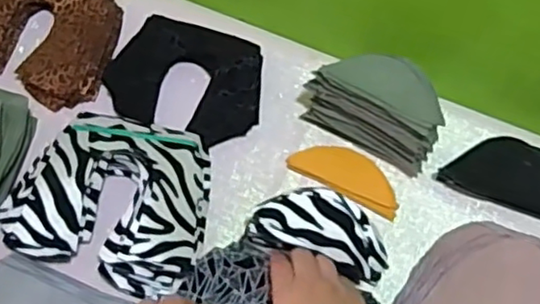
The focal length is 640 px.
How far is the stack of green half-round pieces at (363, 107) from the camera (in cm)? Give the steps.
Edges: (313, 74), (437, 139)
True span ~ 13.8 cm
Span in the image = sqrt((437 - 313)**2 + (139 - 74)**2) = 140 px
Depth = focal length * true span / span in the image = 640 * 13.8 / 140 = 63.1 cm
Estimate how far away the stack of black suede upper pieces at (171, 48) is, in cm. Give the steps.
Edges: (108, 64), (259, 119)
True span ~ 16.8 cm
Span in the image = sqrt((259 - 108)**2 + (119 - 64)**2) = 161 px
Depth = focal length * true span / span in the image = 640 * 16.8 / 161 = 66.8 cm
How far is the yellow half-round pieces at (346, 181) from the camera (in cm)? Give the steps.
Edges: (291, 153), (398, 208)
True span ~ 11.8 cm
Span in the image = sqrt((398 - 291)**2 + (208 - 153)**2) = 120 px
Depth = focal length * true span / span in the image = 640 * 11.8 / 120 = 62.9 cm
